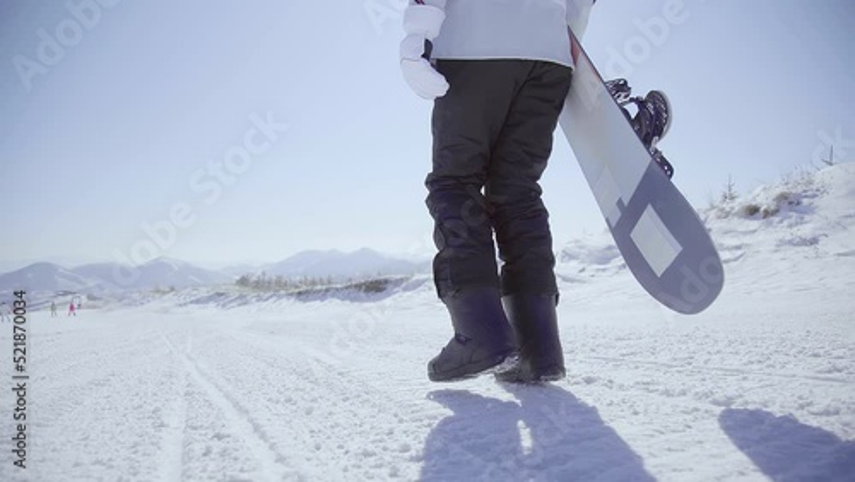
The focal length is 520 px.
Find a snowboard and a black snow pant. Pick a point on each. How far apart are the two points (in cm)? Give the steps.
Snowboard: pixel (638, 197), depth ≈ 164.4 cm
Black snow pant: pixel (495, 173), depth ≈ 158.2 cm
Difference in the image plane ≈ 47.1 cm
Depth difference = 164.4 − 158.2 = 6.2 cm
Straight-line distance = √(difference in the image plane² + depth difference²) = √(47.1² + 6.2²) = 47.5 cm
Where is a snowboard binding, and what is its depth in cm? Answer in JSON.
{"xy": [645, 118], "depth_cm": 173.6}
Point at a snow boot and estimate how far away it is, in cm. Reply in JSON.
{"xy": [476, 337], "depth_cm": 131.0}
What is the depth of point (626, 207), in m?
1.698
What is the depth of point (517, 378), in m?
1.388
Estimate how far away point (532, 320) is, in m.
1.407
